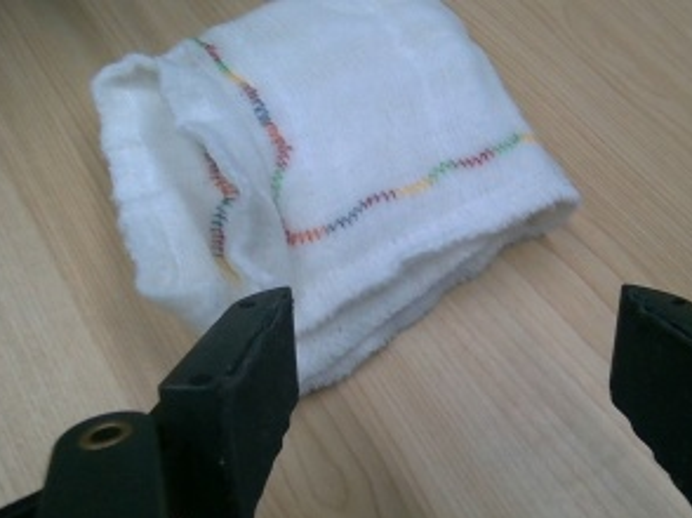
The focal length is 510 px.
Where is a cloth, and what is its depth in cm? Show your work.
Pixel: (333, 170)
Endpoints: (138, 280), (479, 50)
Span in pixels = sqrt((479 - 138)^2 + (280 - 50)^2) = 411 px
Real span: about 14.4 cm
Distance = focal length * real span / span in pixels = 510 * 14.4 / 411 = 17.9 cm
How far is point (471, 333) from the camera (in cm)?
17.8
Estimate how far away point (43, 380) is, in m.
0.146
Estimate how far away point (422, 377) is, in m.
0.167
